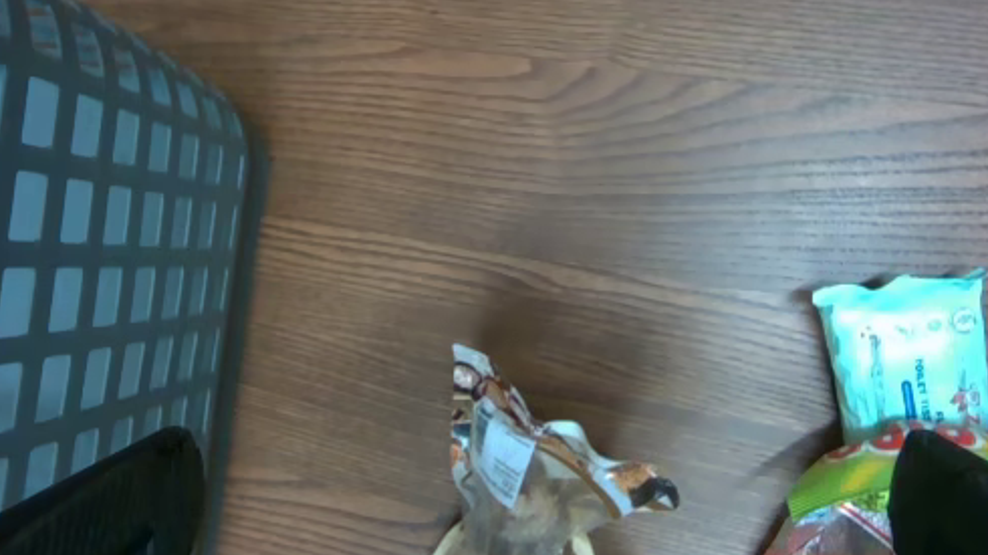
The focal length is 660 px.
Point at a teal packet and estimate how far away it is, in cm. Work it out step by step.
Position in the image: (904, 327)
Endpoints: (899, 278), (913, 418)
Size in pixels = sqrt((913 - 899)^2 + (418 - 278)^2) = 141 px
True size ≈ 7.1 cm
Distance from the camera = focal length * true size / size in pixels = 660 * 7.1 / 141 = 33.2 cm
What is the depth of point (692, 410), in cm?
37.4
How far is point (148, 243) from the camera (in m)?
0.304
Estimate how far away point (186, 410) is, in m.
0.355
